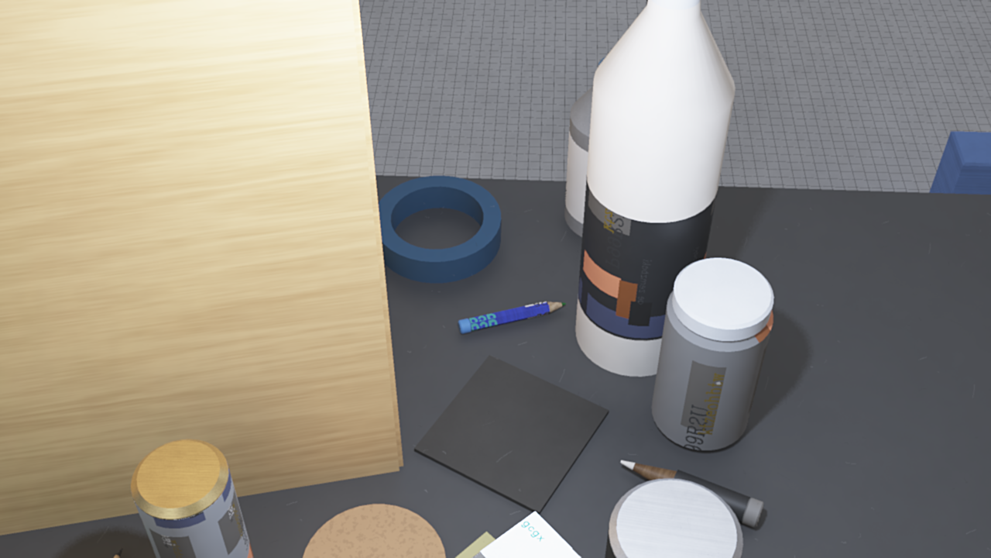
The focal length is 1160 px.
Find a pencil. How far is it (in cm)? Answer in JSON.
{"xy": [507, 316], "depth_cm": 88.9}
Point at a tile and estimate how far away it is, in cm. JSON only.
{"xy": [512, 433], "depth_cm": 81.8}
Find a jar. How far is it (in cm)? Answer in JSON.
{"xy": [711, 353], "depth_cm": 73.3}
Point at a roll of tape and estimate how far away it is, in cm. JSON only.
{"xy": [442, 259], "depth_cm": 91.2}
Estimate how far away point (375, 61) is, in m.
2.728
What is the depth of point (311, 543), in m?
0.755
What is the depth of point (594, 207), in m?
0.773
